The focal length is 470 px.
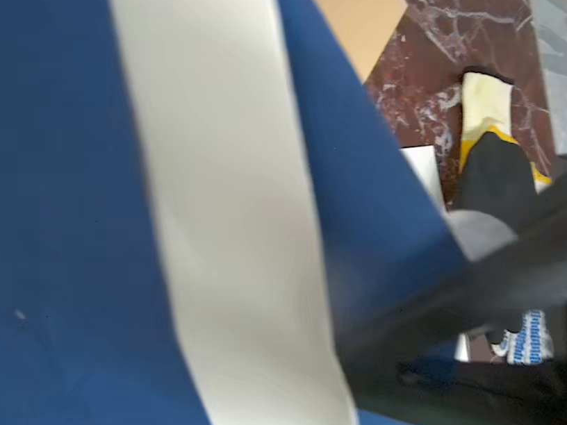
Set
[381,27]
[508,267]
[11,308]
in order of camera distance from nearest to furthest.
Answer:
1. [508,267]
2. [11,308]
3. [381,27]

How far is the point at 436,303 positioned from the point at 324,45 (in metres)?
0.057

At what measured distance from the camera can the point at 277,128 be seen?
0.099 meters

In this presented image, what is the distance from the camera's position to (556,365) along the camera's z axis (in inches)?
4.54

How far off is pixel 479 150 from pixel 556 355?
0.334 meters

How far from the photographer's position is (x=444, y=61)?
1.430 feet

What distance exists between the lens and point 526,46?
0.524 meters

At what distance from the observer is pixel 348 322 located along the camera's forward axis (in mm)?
108

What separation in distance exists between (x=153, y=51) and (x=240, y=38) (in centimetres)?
1.9

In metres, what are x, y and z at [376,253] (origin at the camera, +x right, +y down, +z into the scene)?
(0.022, 0.009, 0.105)

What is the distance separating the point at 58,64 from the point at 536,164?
0.531 meters

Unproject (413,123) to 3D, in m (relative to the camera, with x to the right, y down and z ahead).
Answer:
(0.116, -0.072, 0.403)

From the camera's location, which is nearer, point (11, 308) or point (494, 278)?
point (494, 278)

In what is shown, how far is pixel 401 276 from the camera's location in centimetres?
10.6

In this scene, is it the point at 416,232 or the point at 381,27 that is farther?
the point at 381,27

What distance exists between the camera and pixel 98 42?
0.108 meters

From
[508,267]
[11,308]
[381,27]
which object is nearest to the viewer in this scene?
[508,267]

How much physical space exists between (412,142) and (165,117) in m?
0.328

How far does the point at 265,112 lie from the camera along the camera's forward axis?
0.098 metres

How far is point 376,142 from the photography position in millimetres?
100

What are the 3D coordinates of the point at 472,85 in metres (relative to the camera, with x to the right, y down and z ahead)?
(0.184, -0.115, 0.435)

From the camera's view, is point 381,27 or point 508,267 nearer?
point 508,267

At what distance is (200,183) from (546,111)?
563 mm
